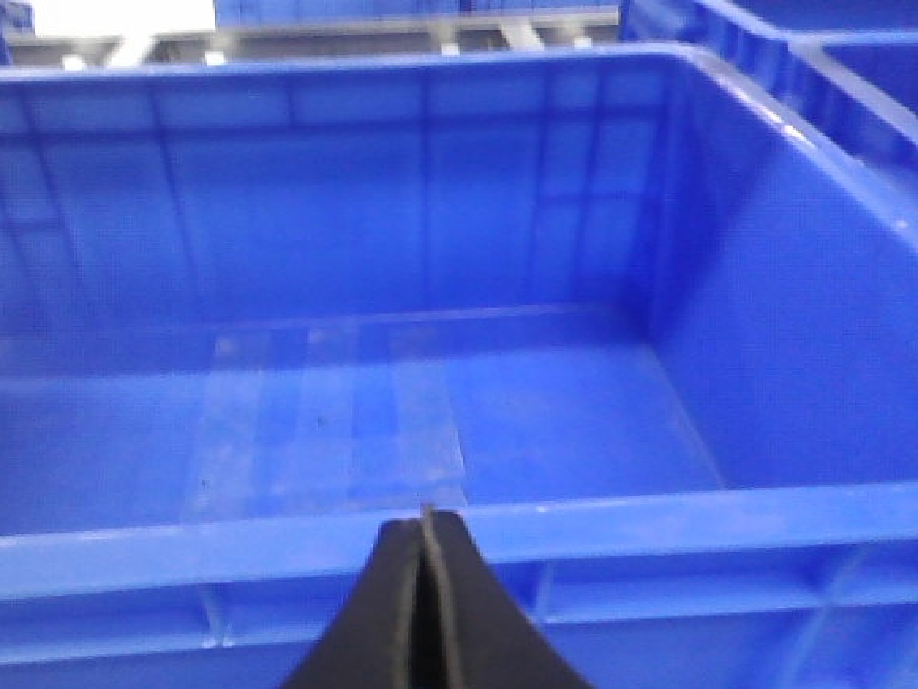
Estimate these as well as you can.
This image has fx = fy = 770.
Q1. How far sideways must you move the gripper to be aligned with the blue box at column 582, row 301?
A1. Estimate: 102 millimeters right.

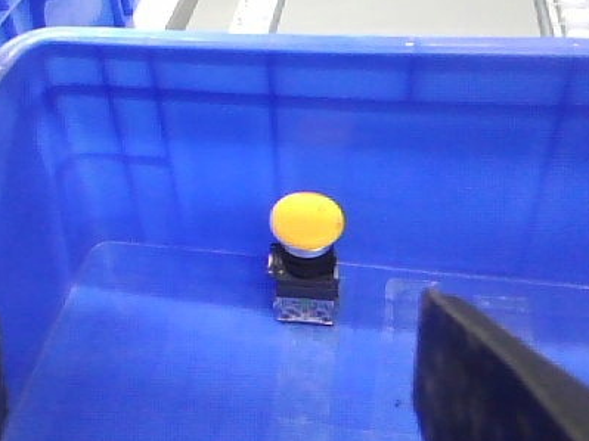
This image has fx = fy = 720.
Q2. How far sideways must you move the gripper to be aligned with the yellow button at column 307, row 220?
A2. Estimate: 55 millimeters right.

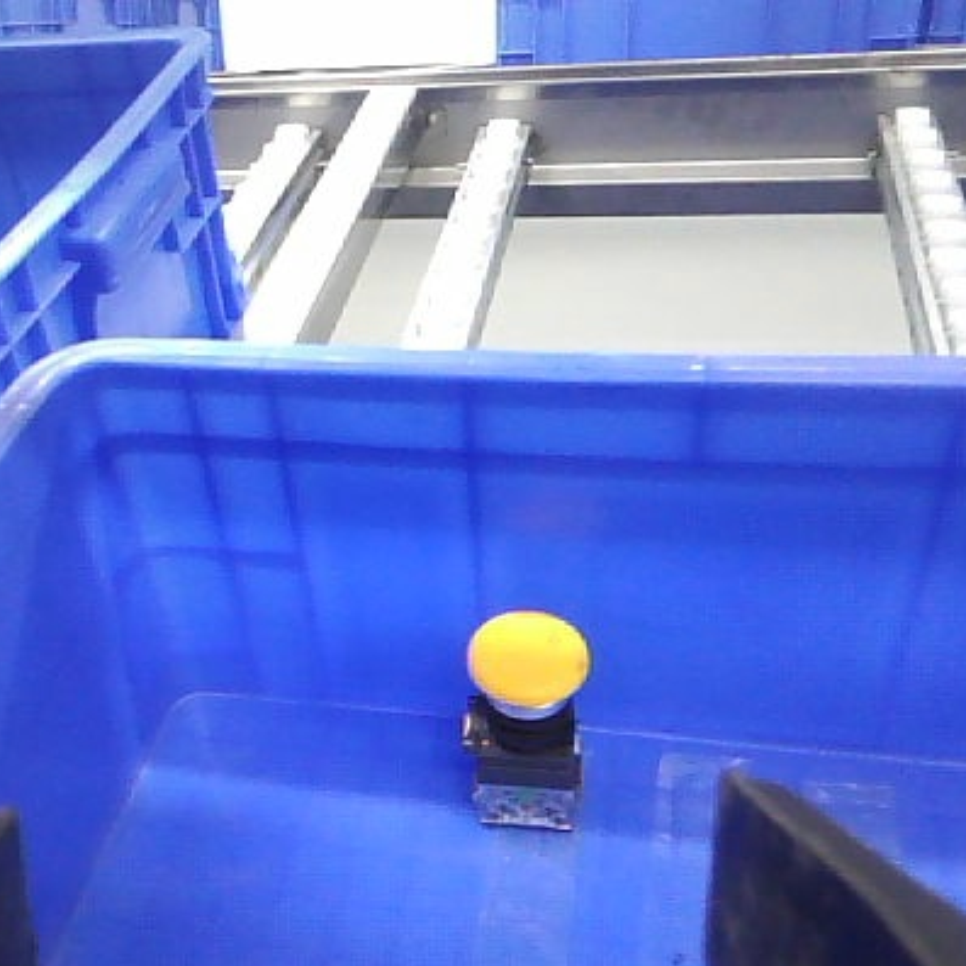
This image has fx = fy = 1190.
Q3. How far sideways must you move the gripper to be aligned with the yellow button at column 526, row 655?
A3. Estimate: 54 millimeters right.

